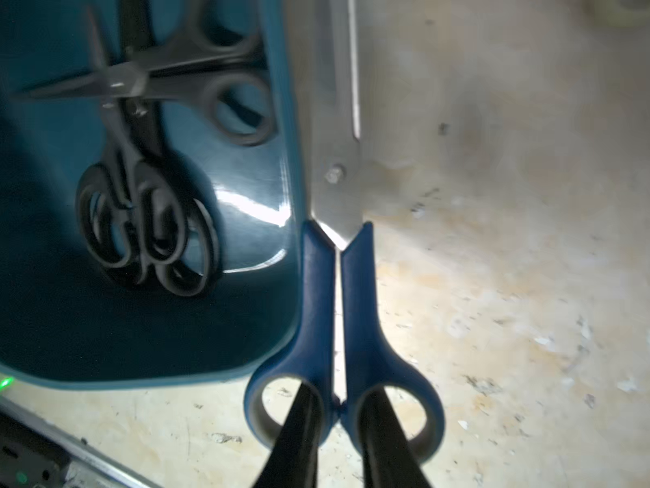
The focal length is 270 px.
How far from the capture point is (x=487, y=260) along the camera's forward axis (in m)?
0.165

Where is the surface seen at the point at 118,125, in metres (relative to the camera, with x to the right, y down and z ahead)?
(-0.114, -0.061, 0.151)

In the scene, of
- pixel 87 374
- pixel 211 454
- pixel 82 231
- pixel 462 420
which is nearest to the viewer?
pixel 87 374

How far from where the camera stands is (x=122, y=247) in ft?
0.570

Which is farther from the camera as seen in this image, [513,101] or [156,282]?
[156,282]

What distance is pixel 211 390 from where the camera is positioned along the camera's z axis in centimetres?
21.0

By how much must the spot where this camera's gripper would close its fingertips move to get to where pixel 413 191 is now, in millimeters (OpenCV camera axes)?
(51, -79, 65)

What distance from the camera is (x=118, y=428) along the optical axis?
229 mm

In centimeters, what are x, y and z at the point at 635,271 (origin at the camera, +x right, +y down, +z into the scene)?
(18.0, 1.5, 15.8)

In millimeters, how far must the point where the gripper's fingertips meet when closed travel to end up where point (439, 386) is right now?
126

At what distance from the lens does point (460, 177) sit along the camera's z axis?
0.156m

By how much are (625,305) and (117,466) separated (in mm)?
394

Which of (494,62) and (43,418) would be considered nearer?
(494,62)

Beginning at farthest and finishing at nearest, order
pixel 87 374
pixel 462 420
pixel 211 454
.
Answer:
pixel 211 454, pixel 462 420, pixel 87 374

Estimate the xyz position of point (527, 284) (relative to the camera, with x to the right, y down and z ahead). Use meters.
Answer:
(0.123, 0.023, 0.166)

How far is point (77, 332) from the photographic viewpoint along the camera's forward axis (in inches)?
6.15

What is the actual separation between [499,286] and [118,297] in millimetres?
241

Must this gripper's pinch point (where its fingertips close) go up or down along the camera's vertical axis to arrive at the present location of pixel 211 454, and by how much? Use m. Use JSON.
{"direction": "down", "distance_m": 0.110}

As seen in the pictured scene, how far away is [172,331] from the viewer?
0.158 meters

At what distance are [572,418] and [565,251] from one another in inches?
4.25

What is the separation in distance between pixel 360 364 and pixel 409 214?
107 mm

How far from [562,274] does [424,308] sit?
0.081 m

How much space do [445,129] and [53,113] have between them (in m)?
0.229

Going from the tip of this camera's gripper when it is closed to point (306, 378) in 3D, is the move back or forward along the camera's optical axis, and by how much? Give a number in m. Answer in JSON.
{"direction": "back", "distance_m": 0.018}

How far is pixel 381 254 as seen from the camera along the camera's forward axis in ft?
0.560

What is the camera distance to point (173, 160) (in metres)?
0.159

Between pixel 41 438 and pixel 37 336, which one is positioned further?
pixel 41 438
